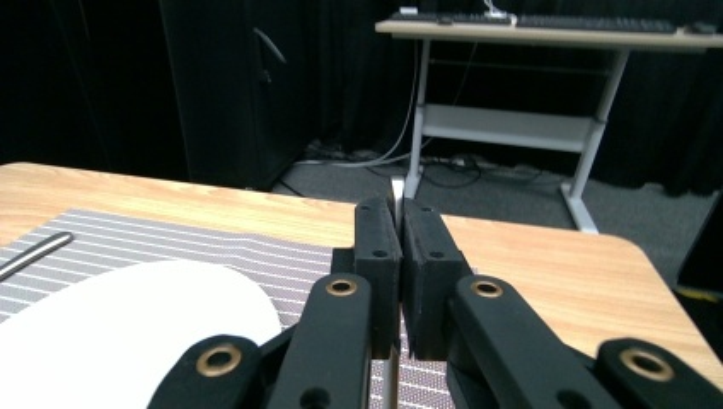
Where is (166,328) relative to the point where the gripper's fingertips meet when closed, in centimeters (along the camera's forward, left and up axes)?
(15.6, 15.0, -8.1)

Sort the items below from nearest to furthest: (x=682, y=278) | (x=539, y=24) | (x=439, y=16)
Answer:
(x=682, y=278), (x=539, y=24), (x=439, y=16)

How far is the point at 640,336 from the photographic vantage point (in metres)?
0.269

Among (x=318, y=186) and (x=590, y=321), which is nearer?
(x=590, y=321)

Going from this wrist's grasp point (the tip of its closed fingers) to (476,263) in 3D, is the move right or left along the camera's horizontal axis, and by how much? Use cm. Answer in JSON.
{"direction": "right", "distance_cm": 9.8}

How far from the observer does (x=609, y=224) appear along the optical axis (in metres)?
1.507

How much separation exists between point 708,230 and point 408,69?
132.2cm

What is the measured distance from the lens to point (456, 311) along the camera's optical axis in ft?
0.234

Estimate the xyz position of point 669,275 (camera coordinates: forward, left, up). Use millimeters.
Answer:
(1241, -1046, -236)

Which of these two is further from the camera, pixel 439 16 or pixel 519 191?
pixel 519 191

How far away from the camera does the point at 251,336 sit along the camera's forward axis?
25.5cm

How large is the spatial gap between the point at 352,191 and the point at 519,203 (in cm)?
75.6

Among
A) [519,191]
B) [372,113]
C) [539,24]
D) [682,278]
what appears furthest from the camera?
[372,113]

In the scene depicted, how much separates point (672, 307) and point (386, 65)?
1757mm

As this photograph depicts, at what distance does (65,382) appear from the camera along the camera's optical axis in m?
0.232

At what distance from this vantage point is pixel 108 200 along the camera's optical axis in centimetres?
43.6

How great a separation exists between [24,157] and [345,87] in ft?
4.508

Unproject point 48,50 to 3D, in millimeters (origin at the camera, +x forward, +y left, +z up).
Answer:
(1145, 971, 485)

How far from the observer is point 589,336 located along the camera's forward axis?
0.269m

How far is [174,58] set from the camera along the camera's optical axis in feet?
4.123

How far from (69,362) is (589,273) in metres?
0.409

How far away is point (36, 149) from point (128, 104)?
315mm

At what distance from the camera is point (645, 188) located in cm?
177.8

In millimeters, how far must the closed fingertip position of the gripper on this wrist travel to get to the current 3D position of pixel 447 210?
1523

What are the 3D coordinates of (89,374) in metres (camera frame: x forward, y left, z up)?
(0.237, 0.175, -0.109)

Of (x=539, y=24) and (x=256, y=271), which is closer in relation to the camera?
(x=256, y=271)

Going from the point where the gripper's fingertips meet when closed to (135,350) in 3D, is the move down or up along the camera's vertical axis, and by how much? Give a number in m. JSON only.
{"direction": "down", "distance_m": 0.091}
